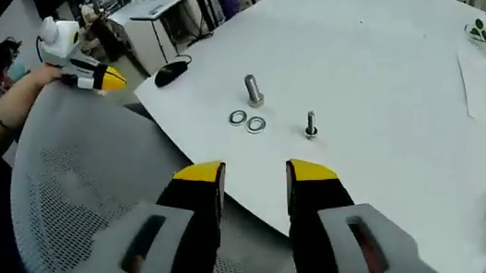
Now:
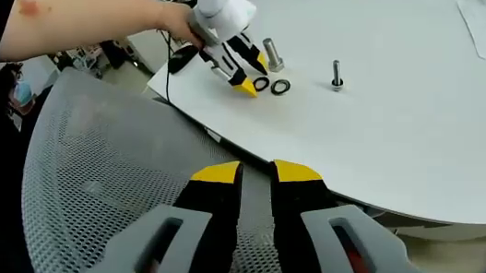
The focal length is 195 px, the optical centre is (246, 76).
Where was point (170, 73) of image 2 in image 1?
[156, 86]
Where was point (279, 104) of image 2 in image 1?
[252, 142]
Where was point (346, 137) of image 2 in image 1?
hidden
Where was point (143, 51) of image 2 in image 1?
[140, 50]
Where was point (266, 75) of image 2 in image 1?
[245, 109]
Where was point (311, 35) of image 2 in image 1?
[297, 73]
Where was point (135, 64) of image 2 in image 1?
[131, 60]
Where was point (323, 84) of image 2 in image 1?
[297, 129]
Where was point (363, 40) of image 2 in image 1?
[349, 87]
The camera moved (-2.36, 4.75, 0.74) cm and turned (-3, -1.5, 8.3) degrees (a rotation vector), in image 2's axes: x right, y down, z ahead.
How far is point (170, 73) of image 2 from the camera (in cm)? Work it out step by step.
Match in image 1: (156, 86)
Lens distortion: too large to triangulate
Depth by eye ≈ 55.5 cm
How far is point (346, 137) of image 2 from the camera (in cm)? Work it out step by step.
Match in image 1: hidden, so can't triangulate
Depth by eye ≈ 24.1 cm
